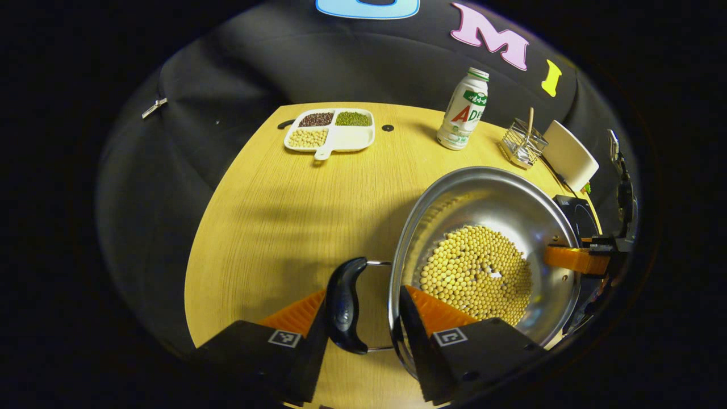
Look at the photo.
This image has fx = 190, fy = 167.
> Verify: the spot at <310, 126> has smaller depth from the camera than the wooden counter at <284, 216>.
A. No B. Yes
A
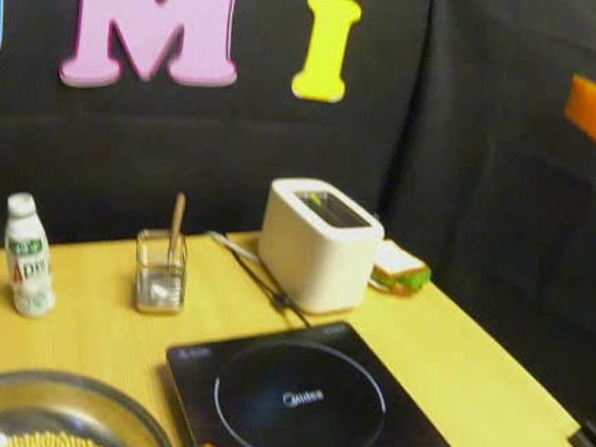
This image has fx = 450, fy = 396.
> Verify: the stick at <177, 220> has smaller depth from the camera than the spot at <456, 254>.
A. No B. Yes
B
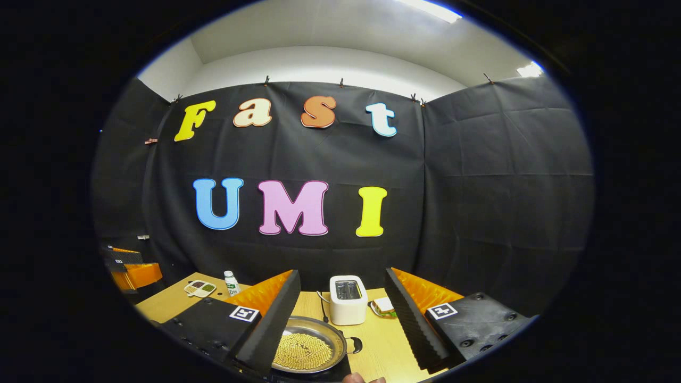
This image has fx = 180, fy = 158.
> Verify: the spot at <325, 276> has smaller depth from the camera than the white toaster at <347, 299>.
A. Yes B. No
B
